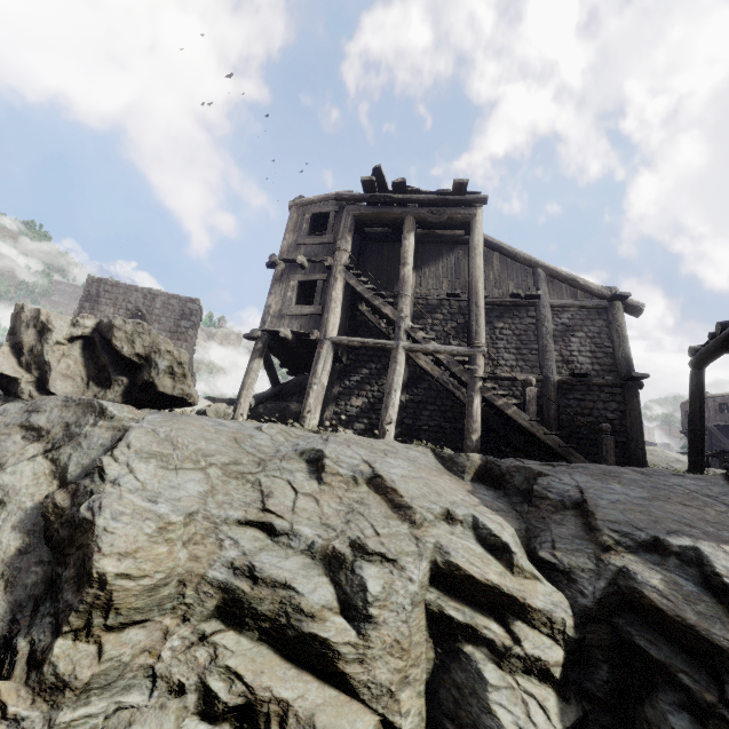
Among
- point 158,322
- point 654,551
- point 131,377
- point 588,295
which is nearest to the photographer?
point 654,551

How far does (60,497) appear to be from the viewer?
193 inches

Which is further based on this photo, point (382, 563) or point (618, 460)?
point (618, 460)

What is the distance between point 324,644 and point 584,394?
11.2 metres

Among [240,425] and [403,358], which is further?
[403,358]

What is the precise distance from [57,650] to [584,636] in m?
6.43

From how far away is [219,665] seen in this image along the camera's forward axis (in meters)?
4.14

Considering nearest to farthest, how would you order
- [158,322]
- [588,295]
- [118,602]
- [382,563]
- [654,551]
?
[118,602] < [382,563] < [654,551] < [588,295] < [158,322]

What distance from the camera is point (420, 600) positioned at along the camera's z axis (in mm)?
5087

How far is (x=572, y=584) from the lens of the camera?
5.51m

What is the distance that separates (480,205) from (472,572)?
1125cm

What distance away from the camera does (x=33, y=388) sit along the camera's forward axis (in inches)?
286

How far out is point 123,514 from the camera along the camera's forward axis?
4427 mm

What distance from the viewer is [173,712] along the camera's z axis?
152 inches

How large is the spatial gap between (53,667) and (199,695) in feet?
4.83

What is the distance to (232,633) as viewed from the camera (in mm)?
4447

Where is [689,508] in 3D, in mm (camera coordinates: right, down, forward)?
(5370, 2374, 6035)

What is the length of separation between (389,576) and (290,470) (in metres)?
2.31

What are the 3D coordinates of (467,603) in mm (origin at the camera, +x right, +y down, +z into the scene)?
(1490, 3449, 5284)

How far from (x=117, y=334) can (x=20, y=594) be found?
483 centimetres

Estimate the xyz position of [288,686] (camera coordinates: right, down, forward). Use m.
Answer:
(-0.86, 3.67, 4.18)

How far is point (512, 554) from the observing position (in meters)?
5.54

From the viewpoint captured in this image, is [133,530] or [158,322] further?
[158,322]
